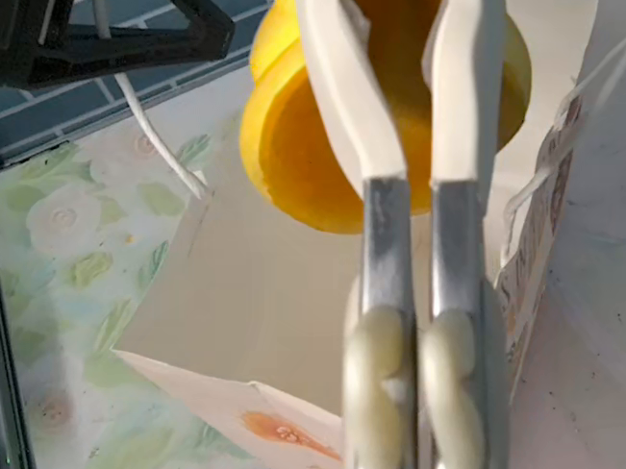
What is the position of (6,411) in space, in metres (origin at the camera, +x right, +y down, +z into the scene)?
(-0.229, 0.129, 0.542)

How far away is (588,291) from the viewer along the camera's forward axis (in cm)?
48.8

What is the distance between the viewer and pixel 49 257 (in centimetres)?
60.8

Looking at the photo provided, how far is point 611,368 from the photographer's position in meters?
0.46

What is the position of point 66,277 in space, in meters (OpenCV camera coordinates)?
(-0.202, 0.036, 0.594)

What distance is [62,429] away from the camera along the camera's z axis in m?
0.53

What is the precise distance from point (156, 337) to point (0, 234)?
1.442ft

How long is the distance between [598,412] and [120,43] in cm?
38.5

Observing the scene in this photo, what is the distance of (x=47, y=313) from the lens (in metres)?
0.58

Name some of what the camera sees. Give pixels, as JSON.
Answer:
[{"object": "cream paper bag", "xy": [247, 293]}]

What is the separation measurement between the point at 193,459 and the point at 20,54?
1.129 ft

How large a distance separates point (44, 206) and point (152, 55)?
16.91 inches

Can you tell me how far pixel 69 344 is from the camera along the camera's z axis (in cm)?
56.3

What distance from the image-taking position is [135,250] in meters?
0.59

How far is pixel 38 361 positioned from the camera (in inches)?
22.09
